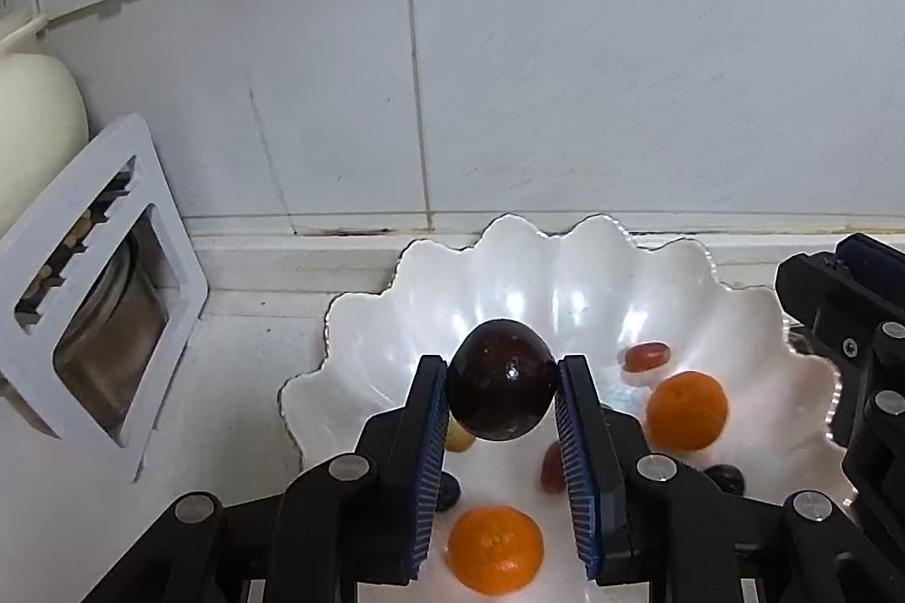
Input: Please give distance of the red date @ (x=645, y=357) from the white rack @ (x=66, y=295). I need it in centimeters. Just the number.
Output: 34
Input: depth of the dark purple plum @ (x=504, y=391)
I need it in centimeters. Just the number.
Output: 11
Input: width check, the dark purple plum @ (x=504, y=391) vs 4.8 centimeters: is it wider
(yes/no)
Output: No
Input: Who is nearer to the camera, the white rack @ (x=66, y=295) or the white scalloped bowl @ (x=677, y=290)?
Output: white rack
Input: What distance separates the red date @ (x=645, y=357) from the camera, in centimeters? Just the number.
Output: 31
